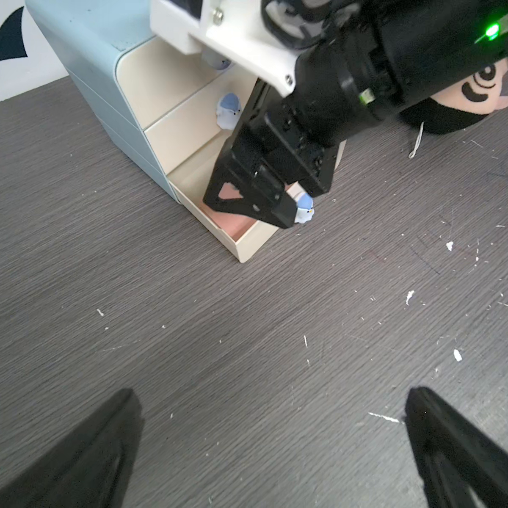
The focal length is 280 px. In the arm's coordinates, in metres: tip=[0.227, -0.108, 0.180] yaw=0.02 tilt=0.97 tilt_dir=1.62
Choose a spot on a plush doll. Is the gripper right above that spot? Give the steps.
Plush doll: at (462, 104)
Spot straight below the gripper: (275, 407)
Error right in the picture ≈ 0.209 m
Error up in the picture ≈ 0.273 m
Picture right, in the arm's axes = (cos(yaw), sin(yaw)) = (cos(0.02), sin(0.02)) = (1.000, 0.020)
Picture up, in the arm's axes = (-sin(yaw), cos(yaw)) = (-0.020, 1.000)
Move = error right × picture right + error up × picture up = 0.209 × (1.000, 0.020) + 0.273 × (-0.020, 1.000) = (0.204, 0.277) m
Goal = tip + move = (0.227, -0.108) + (0.204, 0.277) = (0.431, 0.169) m
Distance to move = √(0.204² + 0.277²) = 0.344 m
Lined up (within 0.02 m)? 0.344 ≥ 0.02, so no
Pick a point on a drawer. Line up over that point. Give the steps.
Drawer: at (160, 76)
Spot straight below the gripper: (275, 407)
Error right in the picture ≈ -0.082 m
Error up in the picture ≈ 0.206 m
Picture right, in the arm's axes = (cos(yaw), sin(yaw)) = (cos(0.02), sin(0.02)) = (1.000, 0.020)
Picture up, in the arm's axes = (-sin(yaw), cos(yaw)) = (-0.020, 1.000)
Move = error right × picture right + error up × picture up = -0.082 × (1.000, 0.020) + 0.206 × (-0.020, 1.000) = (-0.086, 0.204) m
Goal = tip + move = (0.227, -0.108) + (-0.086, 0.204) = (0.141, 0.096) m
Distance to move = √((-0.086)² + 0.204²) = 0.221 m
Lined up already (within 0.02 m)? 0.221 ≥ 0.02, so no
